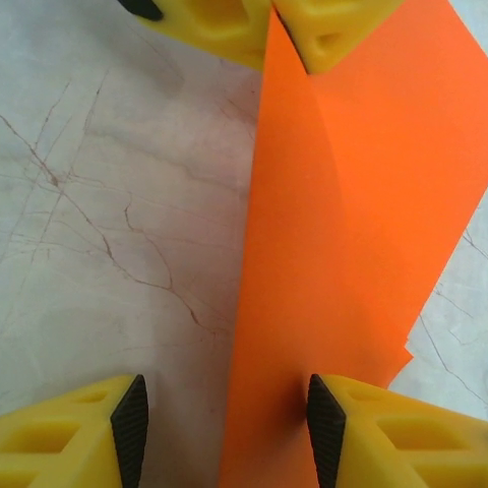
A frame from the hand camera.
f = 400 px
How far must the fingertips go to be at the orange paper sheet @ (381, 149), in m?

0.10 meters

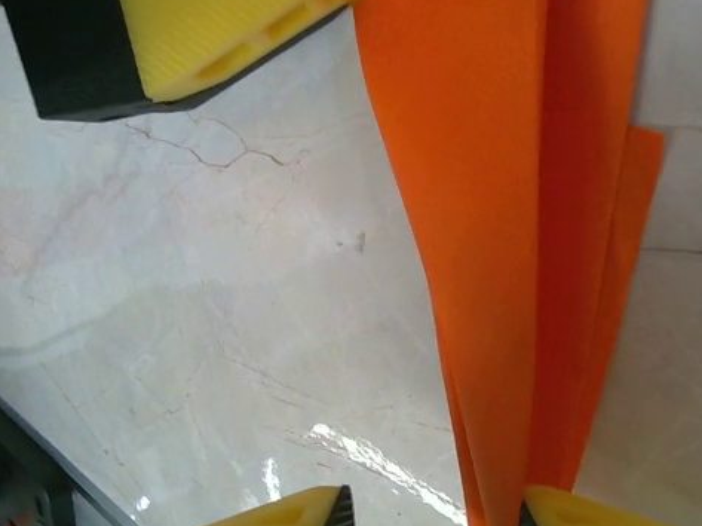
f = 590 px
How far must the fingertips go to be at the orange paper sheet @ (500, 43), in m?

0.07 meters

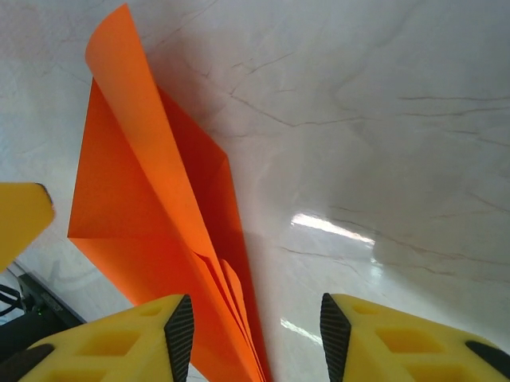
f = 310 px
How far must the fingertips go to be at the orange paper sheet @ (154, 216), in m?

0.08 meters

